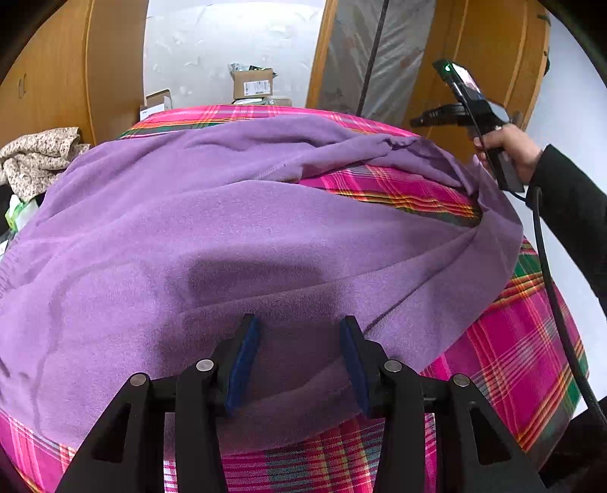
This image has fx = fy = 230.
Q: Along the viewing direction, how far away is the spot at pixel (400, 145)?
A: 0.304 m
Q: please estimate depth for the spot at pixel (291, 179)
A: 0.224 m
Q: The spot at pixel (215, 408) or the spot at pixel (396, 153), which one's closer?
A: the spot at pixel (215, 408)
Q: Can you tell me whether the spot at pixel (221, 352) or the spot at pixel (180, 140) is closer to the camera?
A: the spot at pixel (221, 352)
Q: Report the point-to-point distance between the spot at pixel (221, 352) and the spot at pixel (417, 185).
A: 0.315 m
